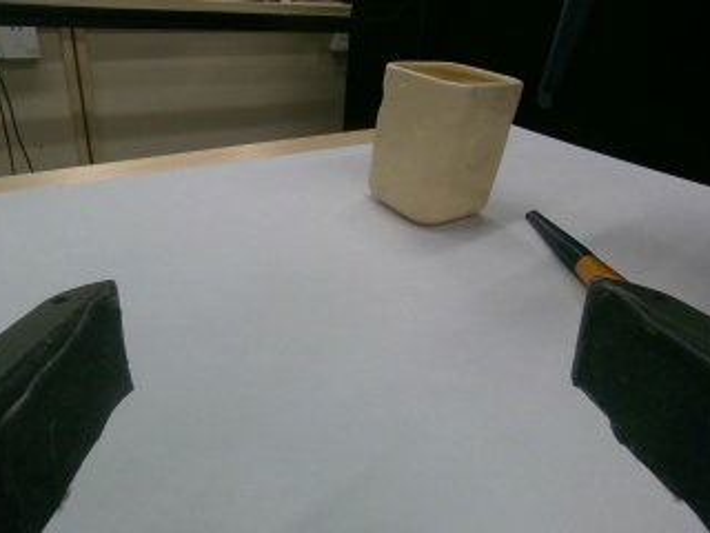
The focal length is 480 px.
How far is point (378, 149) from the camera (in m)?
0.38
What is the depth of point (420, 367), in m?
0.24
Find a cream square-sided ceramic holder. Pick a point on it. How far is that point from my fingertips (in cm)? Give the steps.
Where the fingertips would meet: at (343, 299), depth: about 11.4 cm
Cream square-sided ceramic holder: at (449, 103), depth: about 32.3 cm
Ahead = object depth - fingertip depth = 32.3 - 11.4 = 20.9 cm
Right of the fingertips: about 8.9 cm
Down from the fingertips: about -11.8 cm
Straight-line distance = sqrt(ahead^2 + right^2 + down^2) = sqrt(20.9^2 + 8.9^2 + (-11.8)^2) = 25.6 cm
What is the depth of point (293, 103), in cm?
178.1
